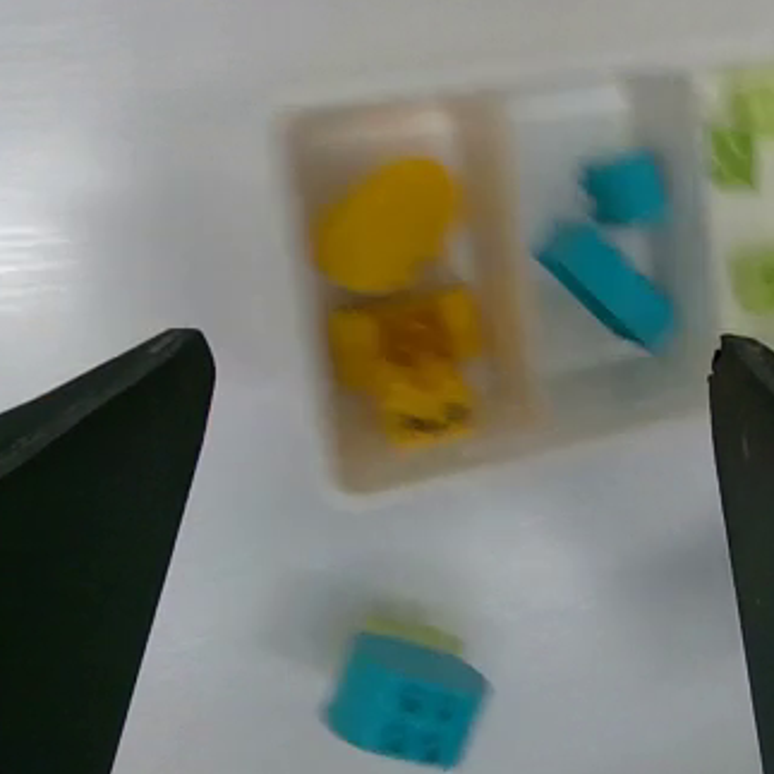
Counting only the direction the gripper points, the lime green brick located at [772, 276] is ahead of the jaw tips by 195 mm.
The TCP must translate sideways to align with the lime green brick located at [772, 276], by 143 mm right.
